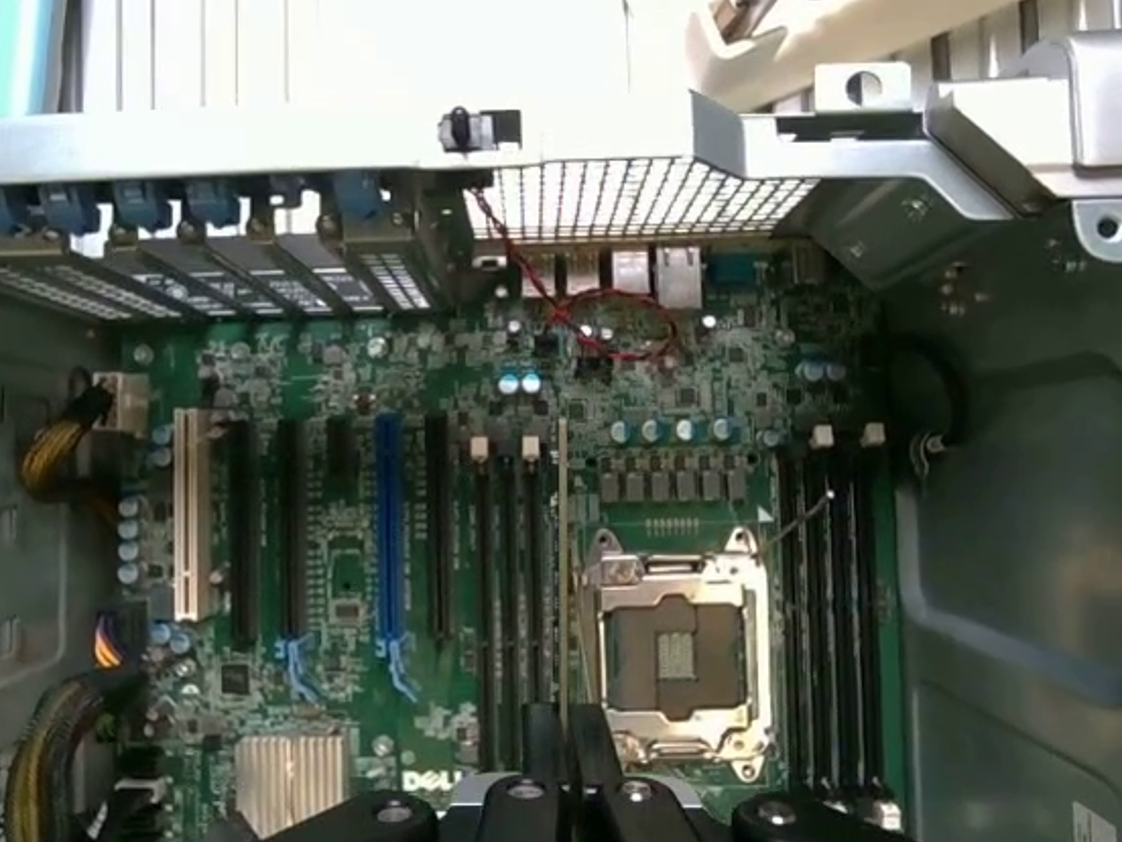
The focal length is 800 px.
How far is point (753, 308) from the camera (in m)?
0.335
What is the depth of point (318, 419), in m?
0.338
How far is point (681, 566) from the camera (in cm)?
32.8
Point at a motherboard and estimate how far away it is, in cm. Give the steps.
Pixel: (405, 529)
Opposite edges: (121, 590), (890, 517)
Apparent size = √((890 - 121)² + (590 - 517)²) = 772 px
Real size ≈ 32.1 cm
Distance = focal length · real size / apparent size = 800 · 32.1 / 772 = 33.3 cm
